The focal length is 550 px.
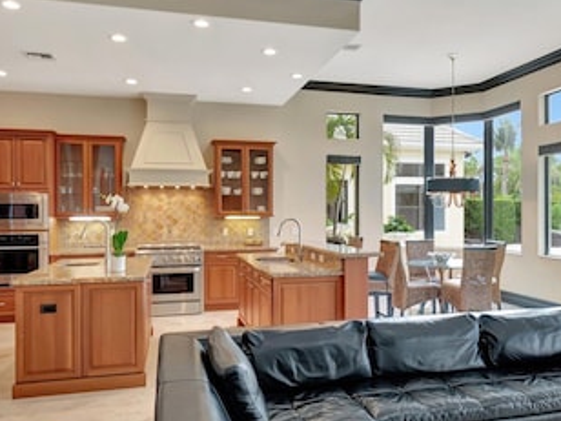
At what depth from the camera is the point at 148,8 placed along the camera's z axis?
466 cm

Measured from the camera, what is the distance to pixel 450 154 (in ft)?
30.7

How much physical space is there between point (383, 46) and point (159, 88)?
3.02 metres

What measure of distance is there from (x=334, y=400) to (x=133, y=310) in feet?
7.53

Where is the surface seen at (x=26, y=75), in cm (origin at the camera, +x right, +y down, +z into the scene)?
(-303, -162, 704)

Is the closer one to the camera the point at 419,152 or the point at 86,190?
the point at 86,190

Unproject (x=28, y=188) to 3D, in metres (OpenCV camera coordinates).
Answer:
(-3.25, -0.27, 7.56)

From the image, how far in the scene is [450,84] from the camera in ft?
29.1

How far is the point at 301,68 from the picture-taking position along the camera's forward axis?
20.9 ft

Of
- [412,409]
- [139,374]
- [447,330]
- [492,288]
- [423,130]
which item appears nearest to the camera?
[412,409]

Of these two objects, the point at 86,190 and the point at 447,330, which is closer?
the point at 447,330

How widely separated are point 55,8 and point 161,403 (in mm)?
3762

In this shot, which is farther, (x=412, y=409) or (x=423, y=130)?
(x=423, y=130)

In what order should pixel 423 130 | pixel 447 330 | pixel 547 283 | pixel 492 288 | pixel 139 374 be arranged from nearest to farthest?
1. pixel 447 330
2. pixel 139 374
3. pixel 492 288
4. pixel 547 283
5. pixel 423 130

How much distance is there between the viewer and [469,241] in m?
9.10

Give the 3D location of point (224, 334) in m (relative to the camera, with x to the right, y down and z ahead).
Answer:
(-0.29, 0.68, 3.04)

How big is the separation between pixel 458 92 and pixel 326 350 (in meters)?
7.09

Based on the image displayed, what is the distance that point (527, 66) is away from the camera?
760cm

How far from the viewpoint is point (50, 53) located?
603 centimetres

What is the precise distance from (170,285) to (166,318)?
0.44 m

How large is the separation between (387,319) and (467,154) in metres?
6.73

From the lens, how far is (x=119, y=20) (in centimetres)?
494

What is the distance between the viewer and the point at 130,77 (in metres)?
7.04
